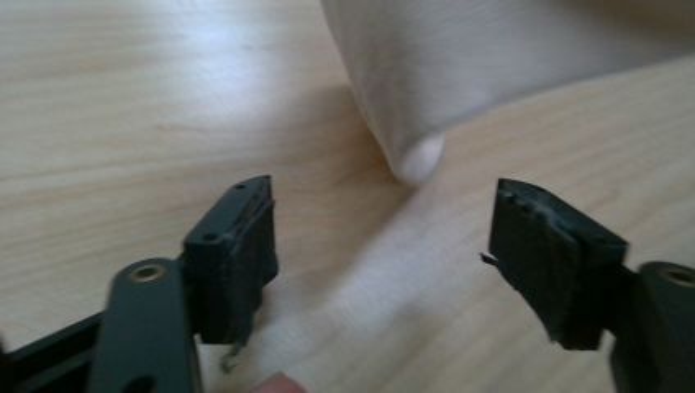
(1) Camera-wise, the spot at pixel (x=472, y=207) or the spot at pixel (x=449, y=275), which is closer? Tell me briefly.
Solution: The spot at pixel (x=449, y=275), by the look of it.
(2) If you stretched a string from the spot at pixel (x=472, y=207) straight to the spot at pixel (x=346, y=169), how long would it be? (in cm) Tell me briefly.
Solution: roughly 5.5 cm
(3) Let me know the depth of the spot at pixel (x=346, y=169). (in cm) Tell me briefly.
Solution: The camera is 14.5 cm from the spot at pixel (x=346, y=169).
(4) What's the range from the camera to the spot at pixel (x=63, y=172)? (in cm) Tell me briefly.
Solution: Around 11.6 cm.
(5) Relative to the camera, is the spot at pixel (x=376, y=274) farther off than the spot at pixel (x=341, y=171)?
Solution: no
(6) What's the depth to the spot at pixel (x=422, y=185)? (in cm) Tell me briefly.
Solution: Around 14.9 cm.
